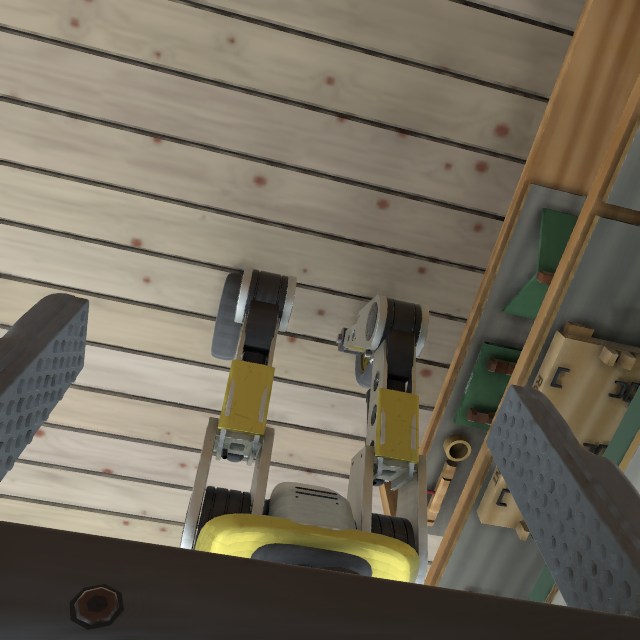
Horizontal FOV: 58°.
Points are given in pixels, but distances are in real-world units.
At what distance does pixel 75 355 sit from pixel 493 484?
0.961 meters

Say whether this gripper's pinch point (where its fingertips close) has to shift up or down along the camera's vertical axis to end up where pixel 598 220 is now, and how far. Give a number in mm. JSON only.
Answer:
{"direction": "up", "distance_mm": 158}

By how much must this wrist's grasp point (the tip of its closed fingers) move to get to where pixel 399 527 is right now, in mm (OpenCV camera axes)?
(119, 283, 668)

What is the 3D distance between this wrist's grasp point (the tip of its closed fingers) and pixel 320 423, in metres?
1.495

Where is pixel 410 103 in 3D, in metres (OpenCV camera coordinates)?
(0.204, -0.488, 1.287)

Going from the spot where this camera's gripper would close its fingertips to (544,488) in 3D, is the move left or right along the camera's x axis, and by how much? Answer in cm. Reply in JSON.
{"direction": "right", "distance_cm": 5.5}

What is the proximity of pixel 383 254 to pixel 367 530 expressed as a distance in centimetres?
78.4

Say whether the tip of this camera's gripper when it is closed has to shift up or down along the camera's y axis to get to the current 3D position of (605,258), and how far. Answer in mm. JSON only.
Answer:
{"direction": "up", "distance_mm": 106}

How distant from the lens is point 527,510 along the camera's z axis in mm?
133

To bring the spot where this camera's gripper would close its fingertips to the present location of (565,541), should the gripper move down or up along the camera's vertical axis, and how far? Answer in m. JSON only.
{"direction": "down", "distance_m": 0.031}

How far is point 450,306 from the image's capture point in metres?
1.490

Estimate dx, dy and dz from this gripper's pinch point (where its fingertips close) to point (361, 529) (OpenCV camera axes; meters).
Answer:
(0.063, 0.277, 0.645)

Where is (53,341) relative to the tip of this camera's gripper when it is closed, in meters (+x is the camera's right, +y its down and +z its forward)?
(-0.051, -0.010, -0.032)

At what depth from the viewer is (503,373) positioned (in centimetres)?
118.0

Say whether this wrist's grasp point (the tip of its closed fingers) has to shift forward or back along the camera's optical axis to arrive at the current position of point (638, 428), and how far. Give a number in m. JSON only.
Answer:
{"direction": "forward", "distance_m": 0.491}

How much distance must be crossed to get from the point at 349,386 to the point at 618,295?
32.62 inches

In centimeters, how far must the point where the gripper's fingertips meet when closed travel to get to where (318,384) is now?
142.9

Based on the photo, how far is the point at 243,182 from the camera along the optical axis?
134.4 cm

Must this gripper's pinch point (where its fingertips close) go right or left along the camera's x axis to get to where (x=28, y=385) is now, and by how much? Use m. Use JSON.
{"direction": "left", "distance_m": 0.051}

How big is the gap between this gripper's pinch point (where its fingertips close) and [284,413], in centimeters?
147.5
